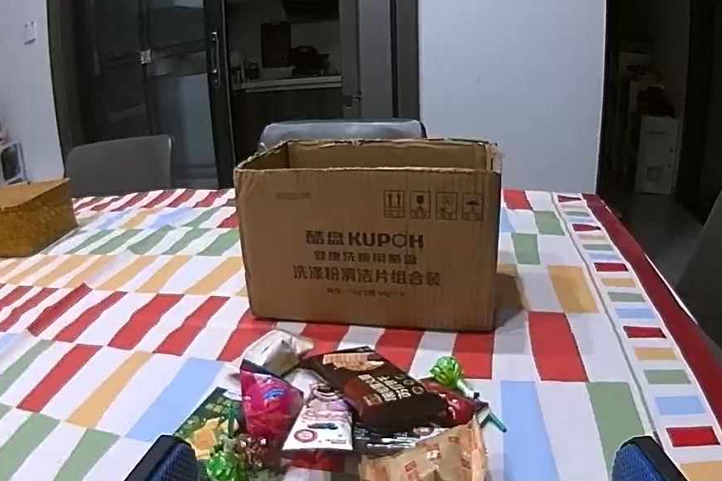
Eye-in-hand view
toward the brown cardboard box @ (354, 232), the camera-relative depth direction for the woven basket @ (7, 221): closer
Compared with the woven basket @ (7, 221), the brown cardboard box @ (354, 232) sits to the right in the photo.
